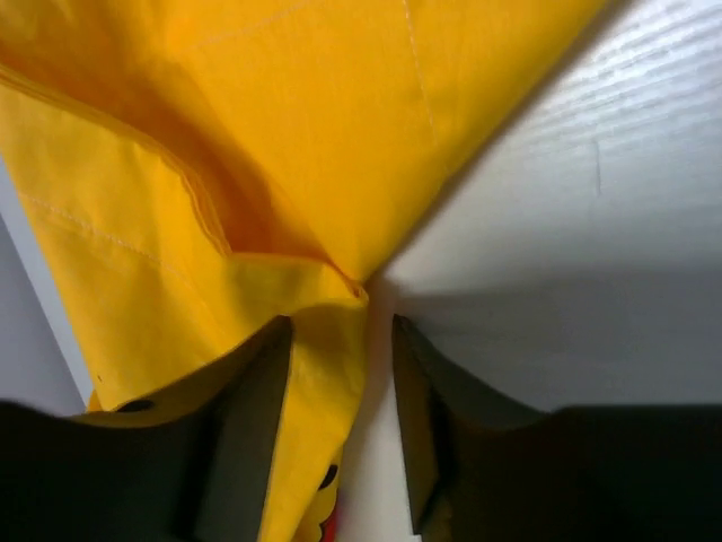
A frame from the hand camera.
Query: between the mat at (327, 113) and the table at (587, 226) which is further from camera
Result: The mat.
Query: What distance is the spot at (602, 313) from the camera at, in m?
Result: Approx. 0.100m.
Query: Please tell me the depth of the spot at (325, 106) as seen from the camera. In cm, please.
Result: Approx. 12.1cm.
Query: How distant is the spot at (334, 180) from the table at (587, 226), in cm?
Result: Approx. 6.8cm.
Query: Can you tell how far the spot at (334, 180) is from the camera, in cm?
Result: Approx. 12.9cm.
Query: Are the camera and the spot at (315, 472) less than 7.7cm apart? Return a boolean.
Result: False
